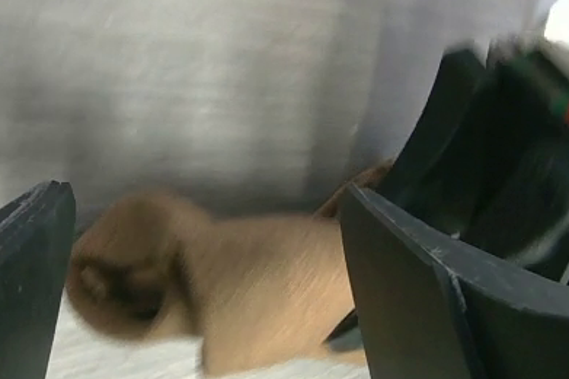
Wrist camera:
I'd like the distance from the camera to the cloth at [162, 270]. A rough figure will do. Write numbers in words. seventeen centimetres
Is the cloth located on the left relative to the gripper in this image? yes
